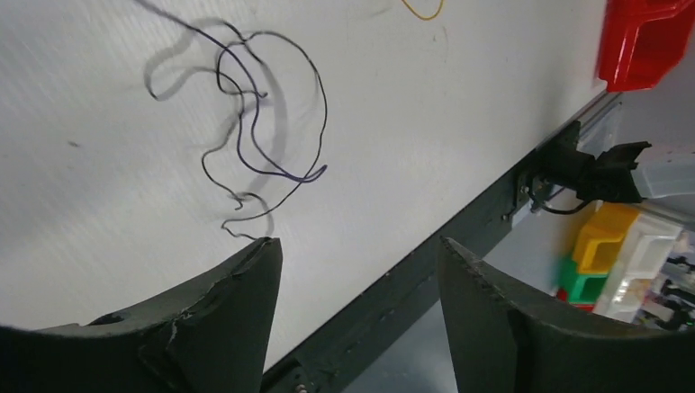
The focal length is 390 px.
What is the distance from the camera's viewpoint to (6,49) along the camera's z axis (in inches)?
7.71

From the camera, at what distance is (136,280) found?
27.9 cm

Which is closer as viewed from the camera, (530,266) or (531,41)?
(531,41)

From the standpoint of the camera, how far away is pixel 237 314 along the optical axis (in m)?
0.10

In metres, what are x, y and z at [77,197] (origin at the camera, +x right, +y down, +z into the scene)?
(-0.163, 0.001, 0.238)

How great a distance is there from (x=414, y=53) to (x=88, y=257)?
1.015 ft

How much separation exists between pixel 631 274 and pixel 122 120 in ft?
3.53

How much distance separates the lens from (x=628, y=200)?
1.759ft

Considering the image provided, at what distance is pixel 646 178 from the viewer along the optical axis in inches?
19.91

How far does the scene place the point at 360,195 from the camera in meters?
0.39

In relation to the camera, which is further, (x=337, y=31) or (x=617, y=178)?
(x=617, y=178)

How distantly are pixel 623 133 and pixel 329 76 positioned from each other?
2.672ft

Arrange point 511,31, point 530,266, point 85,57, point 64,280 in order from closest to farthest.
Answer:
point 85,57
point 64,280
point 511,31
point 530,266

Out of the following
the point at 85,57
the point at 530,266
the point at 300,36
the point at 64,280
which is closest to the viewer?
the point at 85,57

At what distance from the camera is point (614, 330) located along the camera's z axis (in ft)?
0.19

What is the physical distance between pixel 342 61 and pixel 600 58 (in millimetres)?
550

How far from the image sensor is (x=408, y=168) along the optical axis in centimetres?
42.0

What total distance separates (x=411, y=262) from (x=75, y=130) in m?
0.38

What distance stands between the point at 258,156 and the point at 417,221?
23.2 centimetres

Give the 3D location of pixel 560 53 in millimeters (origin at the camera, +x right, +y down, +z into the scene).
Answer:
(305, -205, 541)

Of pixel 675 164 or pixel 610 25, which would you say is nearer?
pixel 675 164

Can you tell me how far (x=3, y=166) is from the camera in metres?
0.21

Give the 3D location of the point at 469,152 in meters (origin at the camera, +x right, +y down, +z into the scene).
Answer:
(0.154, -0.056, 0.485)
